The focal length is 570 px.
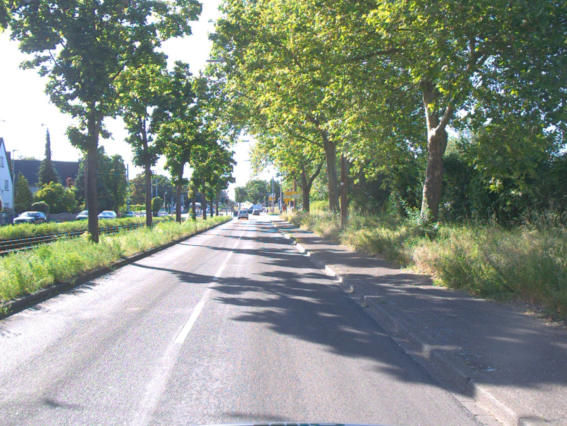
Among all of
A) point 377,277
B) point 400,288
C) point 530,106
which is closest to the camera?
point 400,288

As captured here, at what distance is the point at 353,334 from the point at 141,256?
1209 centimetres

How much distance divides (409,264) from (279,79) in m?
7.90

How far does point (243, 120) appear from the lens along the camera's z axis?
39.2 metres

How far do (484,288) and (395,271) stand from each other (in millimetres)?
3761

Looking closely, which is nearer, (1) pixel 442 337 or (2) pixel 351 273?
(1) pixel 442 337

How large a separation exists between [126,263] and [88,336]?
9022 millimetres

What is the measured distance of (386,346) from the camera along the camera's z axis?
654cm

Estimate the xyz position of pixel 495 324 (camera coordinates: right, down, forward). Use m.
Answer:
(2.61, 1.31, 7.13)

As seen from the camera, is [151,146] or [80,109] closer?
[80,109]

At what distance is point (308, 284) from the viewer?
38.1 feet

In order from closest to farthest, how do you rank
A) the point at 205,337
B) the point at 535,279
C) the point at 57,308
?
the point at 205,337, the point at 535,279, the point at 57,308

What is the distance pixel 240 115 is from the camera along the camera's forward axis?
34606 mm

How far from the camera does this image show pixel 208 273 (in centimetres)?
1358

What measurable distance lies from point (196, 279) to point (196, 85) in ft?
75.1

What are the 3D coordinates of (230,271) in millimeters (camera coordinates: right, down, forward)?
(-1311, 1367, 14063)

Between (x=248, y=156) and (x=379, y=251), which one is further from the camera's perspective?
(x=248, y=156)

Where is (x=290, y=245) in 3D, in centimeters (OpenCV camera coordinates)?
(29, 134, 2460)

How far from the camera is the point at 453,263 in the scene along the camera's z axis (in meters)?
11.0

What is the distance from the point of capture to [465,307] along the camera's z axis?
8383 mm

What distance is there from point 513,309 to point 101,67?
39.4 feet

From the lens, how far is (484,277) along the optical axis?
9.43m

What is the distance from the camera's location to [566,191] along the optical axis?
1920cm
